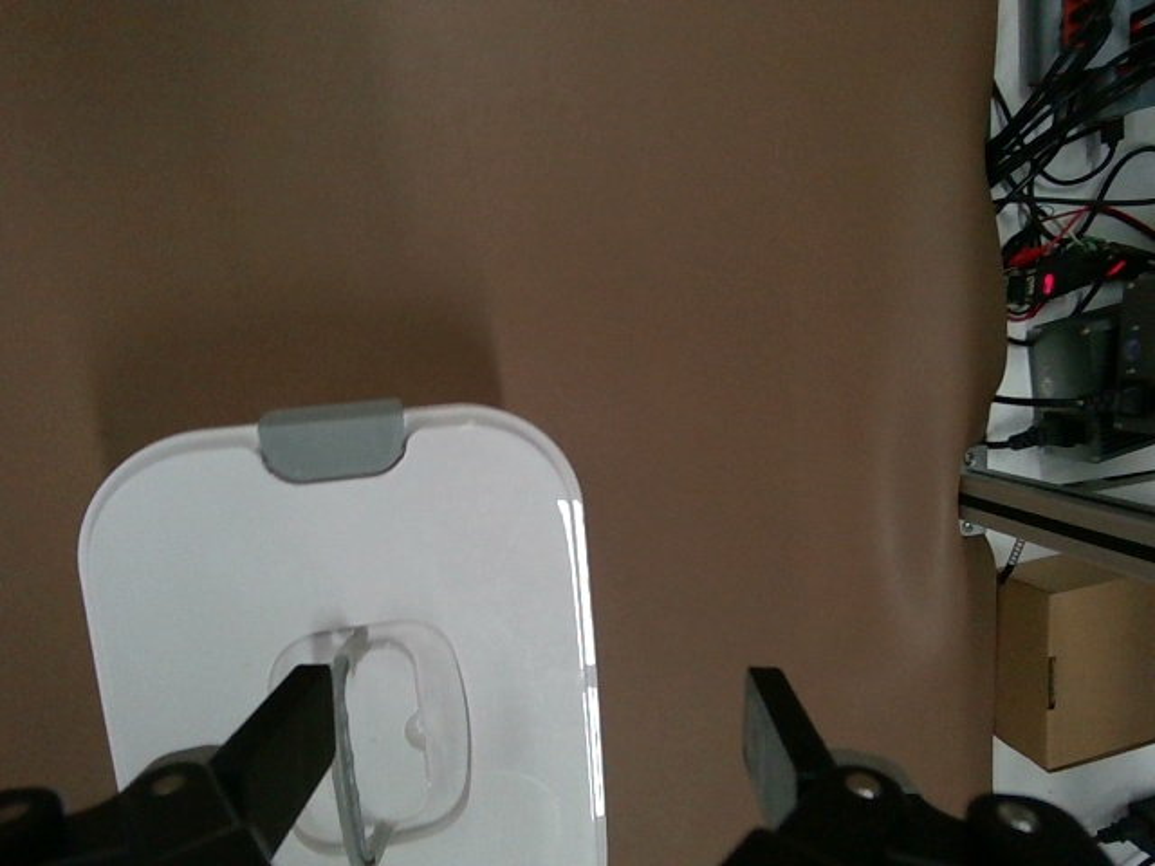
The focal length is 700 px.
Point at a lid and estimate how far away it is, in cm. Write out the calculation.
Position in the image: (219, 578)
Endpoints: (97, 668), (592, 630)
Span in the image = √((592 − 97)² + (668 − 630)²) = 496 px
Physical span ≈ 23.6 cm
Distance from the camera = focal length × physical span ÷ span in the image = 700 × 23.6 ÷ 496 = 33.3 cm
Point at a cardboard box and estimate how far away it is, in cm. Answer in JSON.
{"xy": [1074, 659], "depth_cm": 61.3}
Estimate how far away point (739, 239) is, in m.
0.531
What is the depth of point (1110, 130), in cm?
59.5
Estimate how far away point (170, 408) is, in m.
0.450
